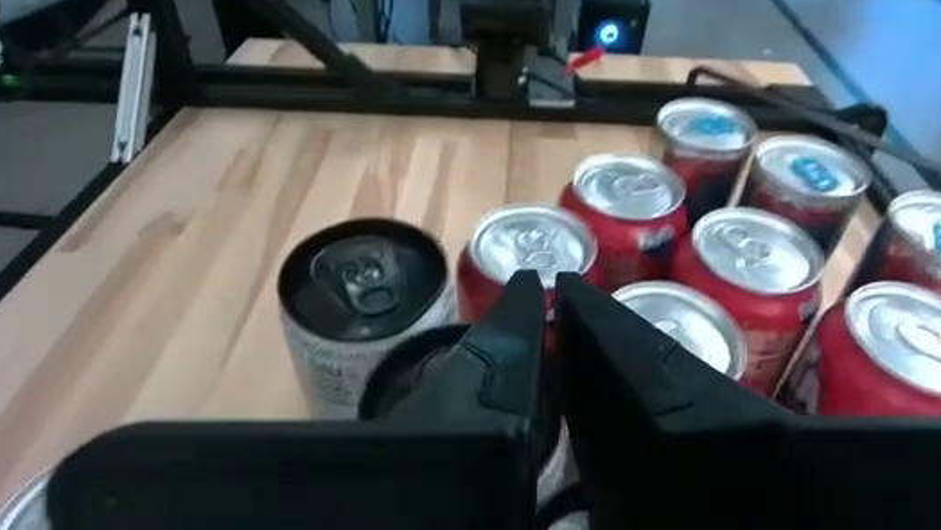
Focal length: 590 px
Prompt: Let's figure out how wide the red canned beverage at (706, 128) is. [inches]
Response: 2.0

